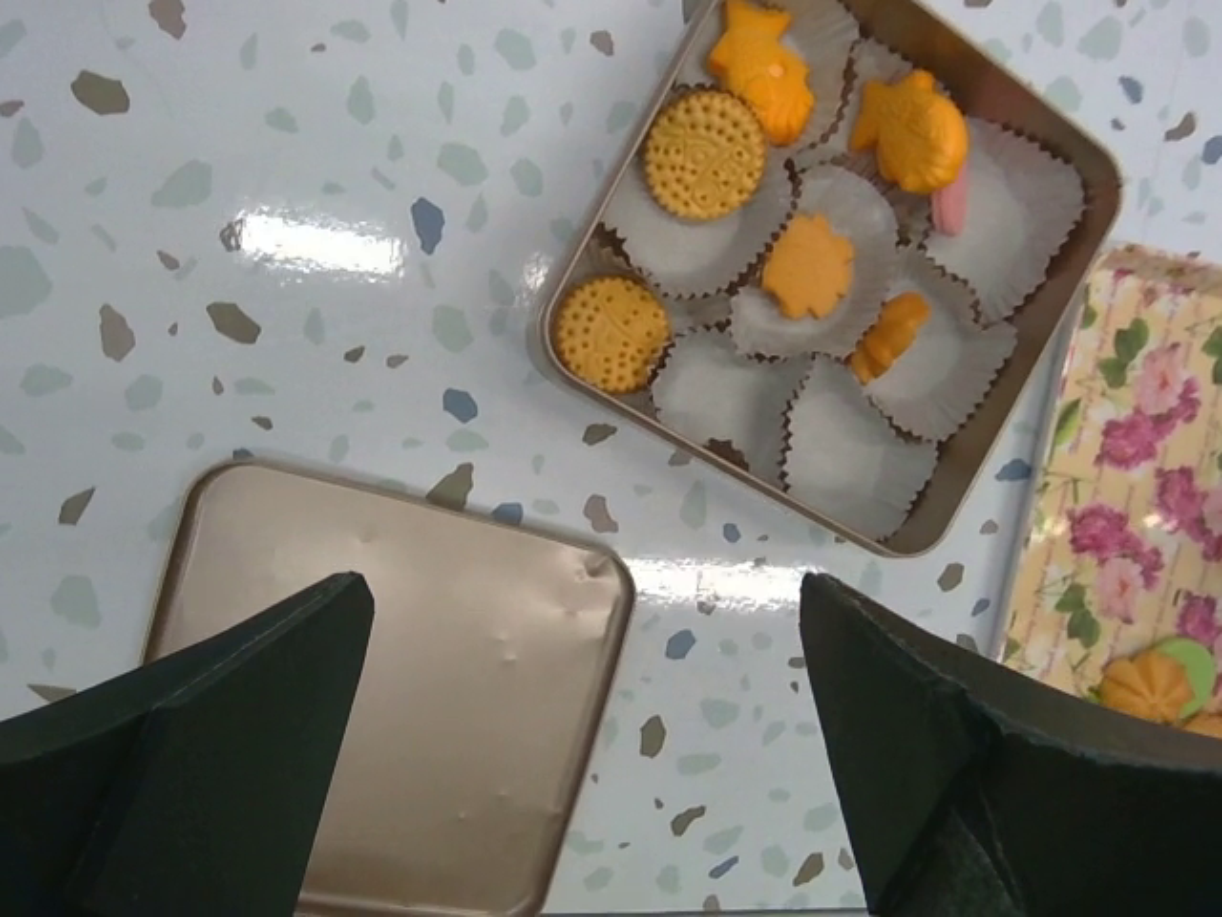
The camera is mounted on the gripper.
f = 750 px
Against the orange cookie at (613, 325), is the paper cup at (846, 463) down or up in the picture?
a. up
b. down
b. down
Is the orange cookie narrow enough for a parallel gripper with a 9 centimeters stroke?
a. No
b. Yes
b. Yes
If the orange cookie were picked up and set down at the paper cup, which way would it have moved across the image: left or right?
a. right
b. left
a. right
